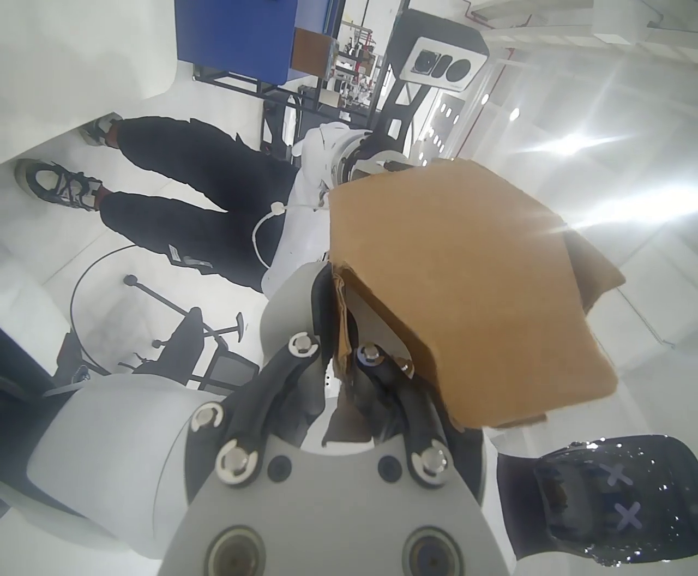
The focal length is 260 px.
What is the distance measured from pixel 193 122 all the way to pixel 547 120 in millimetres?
5908

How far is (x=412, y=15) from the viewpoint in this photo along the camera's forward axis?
0.162 meters

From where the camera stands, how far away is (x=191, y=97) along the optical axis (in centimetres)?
153.6

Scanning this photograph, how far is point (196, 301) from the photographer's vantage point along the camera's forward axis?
7.546 feet

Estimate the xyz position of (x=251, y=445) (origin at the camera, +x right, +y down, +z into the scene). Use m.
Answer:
(-0.021, 0.038, 0.061)

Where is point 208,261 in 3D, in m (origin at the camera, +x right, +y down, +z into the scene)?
(-0.410, -0.082, 0.812)

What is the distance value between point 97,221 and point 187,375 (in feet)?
2.860

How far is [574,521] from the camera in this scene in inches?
11.24

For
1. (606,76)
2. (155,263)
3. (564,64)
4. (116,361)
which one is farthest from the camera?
(564,64)

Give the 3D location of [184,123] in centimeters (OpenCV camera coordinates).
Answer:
(-48.8, -51.7, 79.0)

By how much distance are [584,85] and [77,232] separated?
20.994ft

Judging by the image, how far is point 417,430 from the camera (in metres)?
0.066

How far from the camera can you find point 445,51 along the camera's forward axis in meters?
0.170

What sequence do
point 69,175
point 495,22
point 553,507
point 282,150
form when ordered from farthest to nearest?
point 495,22 > point 282,150 > point 69,175 > point 553,507

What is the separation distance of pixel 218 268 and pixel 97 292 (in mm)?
871

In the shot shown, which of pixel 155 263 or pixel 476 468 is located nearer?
pixel 476 468

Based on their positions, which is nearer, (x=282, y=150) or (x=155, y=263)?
(x=155, y=263)

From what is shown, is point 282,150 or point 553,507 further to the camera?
point 282,150

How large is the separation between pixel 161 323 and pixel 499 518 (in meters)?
2.116

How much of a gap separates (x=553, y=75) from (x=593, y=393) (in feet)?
22.464

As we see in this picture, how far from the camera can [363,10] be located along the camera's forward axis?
13.813 ft

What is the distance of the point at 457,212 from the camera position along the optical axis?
0.368 ft

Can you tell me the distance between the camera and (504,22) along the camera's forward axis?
16.717ft
